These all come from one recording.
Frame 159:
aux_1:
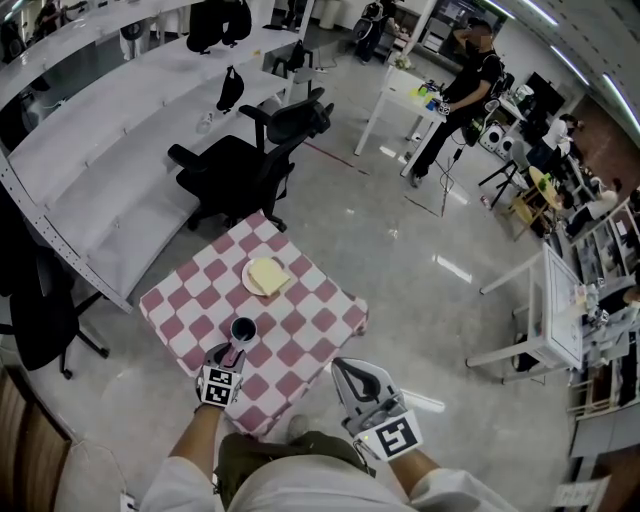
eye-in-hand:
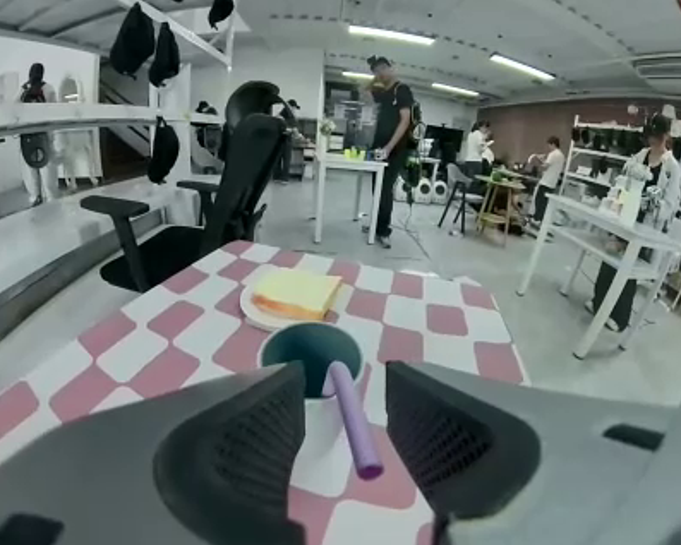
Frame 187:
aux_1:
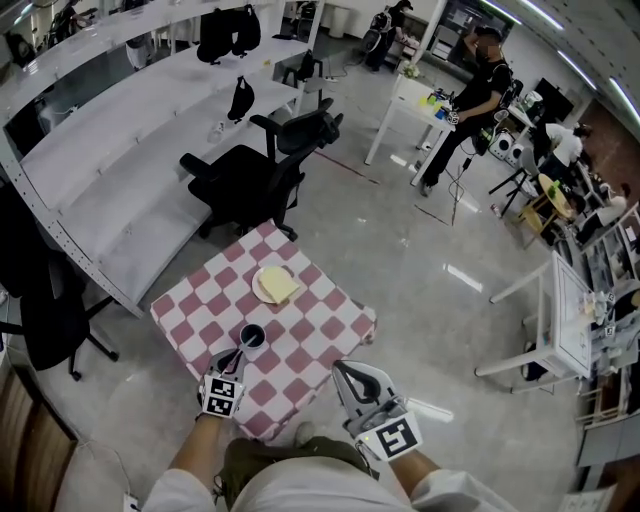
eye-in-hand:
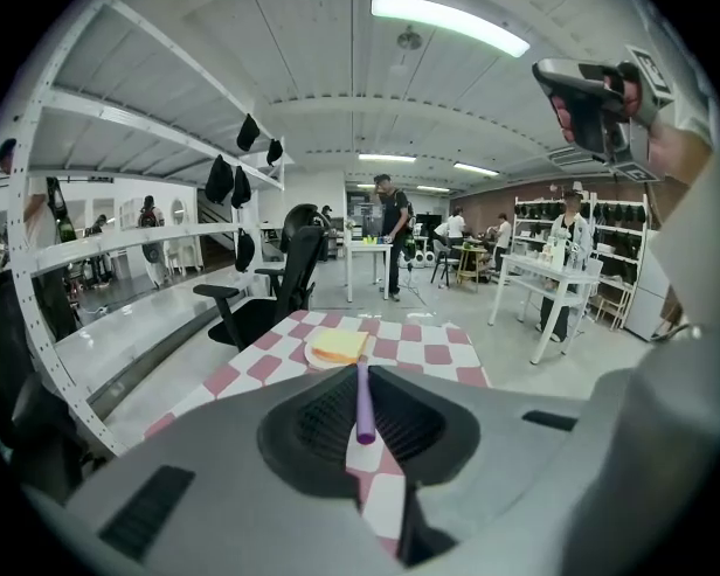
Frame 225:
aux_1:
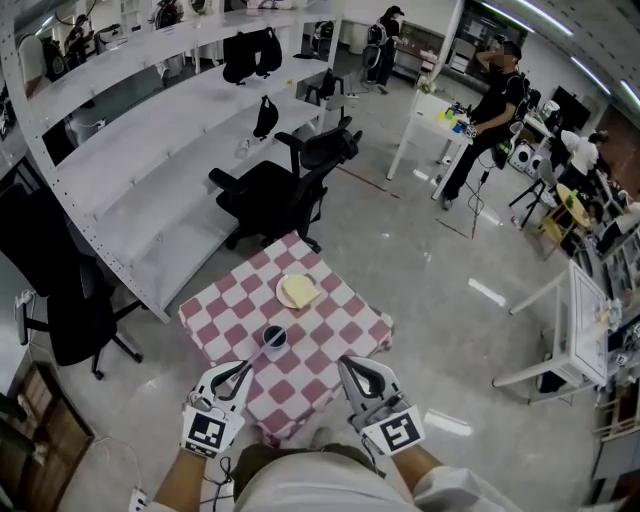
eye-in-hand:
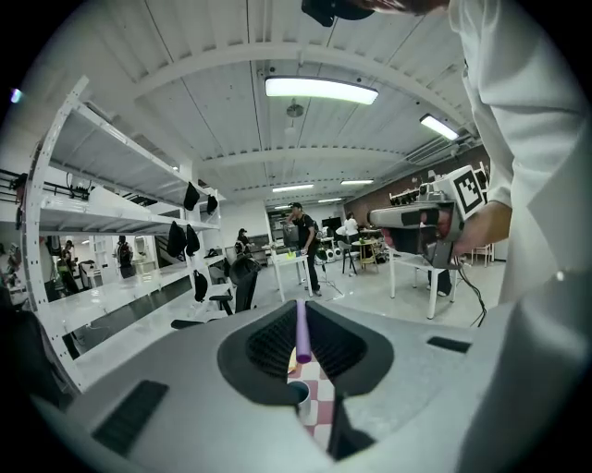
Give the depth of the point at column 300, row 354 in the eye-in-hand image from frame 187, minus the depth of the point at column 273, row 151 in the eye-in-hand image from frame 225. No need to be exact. -79in
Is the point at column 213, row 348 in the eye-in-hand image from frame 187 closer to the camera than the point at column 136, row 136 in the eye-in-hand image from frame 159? yep
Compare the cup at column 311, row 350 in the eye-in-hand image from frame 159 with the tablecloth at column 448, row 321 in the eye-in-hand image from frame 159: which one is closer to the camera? the cup
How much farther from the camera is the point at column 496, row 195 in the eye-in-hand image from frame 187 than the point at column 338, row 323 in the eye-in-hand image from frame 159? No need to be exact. 137in
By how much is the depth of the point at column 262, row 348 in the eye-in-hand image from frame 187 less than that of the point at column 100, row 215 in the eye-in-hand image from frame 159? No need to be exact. 9in
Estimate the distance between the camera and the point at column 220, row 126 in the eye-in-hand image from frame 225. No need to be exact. 61in
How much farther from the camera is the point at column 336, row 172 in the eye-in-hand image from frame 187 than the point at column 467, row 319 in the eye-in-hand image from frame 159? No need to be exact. 141in
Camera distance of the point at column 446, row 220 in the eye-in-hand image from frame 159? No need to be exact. 129in
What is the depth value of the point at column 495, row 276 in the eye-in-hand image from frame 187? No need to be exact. 133in
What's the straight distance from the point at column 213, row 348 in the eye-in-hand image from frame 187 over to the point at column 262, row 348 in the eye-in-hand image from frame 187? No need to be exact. 41in
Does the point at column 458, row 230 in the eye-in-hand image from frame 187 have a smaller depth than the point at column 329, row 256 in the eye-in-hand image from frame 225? yep
